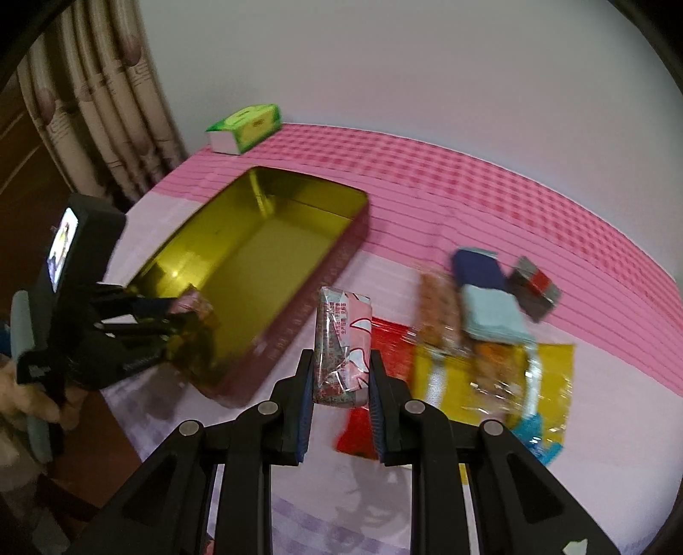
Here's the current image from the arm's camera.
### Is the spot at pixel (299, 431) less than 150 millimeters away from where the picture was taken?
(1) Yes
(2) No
1

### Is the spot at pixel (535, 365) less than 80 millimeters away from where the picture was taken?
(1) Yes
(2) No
2

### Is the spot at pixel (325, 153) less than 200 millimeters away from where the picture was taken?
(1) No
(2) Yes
1

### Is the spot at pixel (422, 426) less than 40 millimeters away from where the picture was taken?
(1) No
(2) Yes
1

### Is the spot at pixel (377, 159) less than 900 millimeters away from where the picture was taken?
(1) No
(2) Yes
2

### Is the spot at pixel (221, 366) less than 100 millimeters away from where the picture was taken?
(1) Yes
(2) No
2

